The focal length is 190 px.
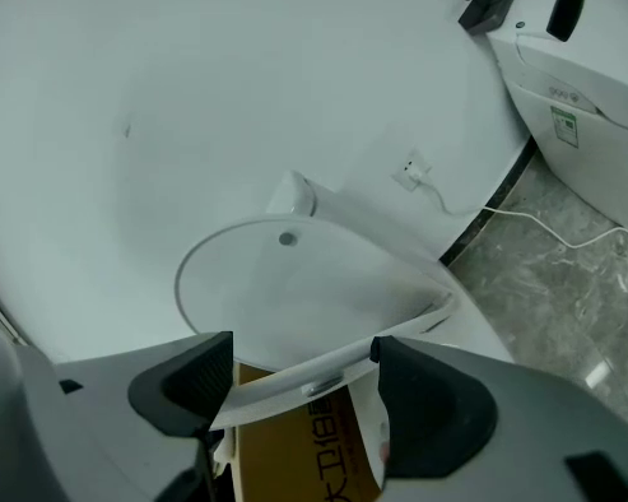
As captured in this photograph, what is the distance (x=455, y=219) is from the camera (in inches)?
21.94

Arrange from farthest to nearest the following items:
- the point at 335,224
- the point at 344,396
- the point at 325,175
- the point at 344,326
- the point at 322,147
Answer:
the point at 344,396 > the point at 325,175 > the point at 322,147 > the point at 344,326 > the point at 335,224

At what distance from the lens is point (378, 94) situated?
0.313m

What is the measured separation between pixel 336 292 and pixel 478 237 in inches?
28.33

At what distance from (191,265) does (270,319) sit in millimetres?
139

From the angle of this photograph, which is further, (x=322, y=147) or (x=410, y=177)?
(x=410, y=177)

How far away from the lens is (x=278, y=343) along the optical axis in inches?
12.77

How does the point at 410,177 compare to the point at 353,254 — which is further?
the point at 410,177

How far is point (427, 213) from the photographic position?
0.519 meters

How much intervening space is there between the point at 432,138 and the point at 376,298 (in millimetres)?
411

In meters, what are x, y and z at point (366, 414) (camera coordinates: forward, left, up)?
(0.370, -0.125, -0.382)

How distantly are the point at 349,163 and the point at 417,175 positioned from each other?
0.186 meters

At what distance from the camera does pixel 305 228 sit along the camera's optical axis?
19.7cm

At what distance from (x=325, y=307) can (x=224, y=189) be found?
1.018 ft

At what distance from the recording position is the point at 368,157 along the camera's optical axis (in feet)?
1.297

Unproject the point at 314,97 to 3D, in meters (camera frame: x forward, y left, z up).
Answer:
(0.297, -0.003, 0.283)

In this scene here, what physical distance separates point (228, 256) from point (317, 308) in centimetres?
14.4

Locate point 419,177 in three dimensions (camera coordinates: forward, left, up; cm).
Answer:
(44.0, -27.1, 18.3)

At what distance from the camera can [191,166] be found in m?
0.324

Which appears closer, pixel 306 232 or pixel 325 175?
pixel 306 232

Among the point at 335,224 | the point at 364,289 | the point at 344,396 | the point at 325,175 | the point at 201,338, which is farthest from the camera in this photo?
the point at 344,396

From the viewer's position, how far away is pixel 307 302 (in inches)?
10.39

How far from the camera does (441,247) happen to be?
0.622 m
